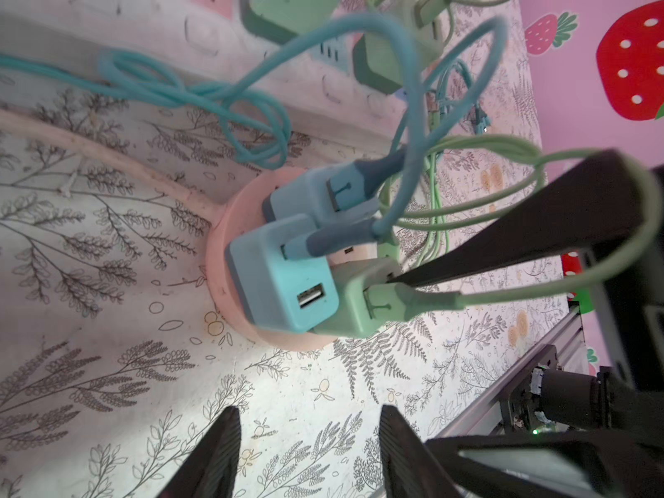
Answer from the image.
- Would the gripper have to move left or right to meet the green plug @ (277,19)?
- Left.
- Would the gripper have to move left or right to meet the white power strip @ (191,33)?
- Left.
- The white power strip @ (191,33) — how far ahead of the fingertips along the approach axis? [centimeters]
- The white power strip @ (191,33): 10.6 centimeters.
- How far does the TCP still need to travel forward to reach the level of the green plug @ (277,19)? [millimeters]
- Something like 122 millimeters.
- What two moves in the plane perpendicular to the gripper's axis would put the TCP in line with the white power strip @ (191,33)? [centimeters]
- The gripper should go 5.6 centimeters left and 11.9 centimeters up.
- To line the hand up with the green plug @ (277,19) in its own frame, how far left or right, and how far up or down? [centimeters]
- The in-plane displacement from the gripper axis to the green plug @ (277,19) amounts to 1.5 centimeters left and 12.8 centimeters up.
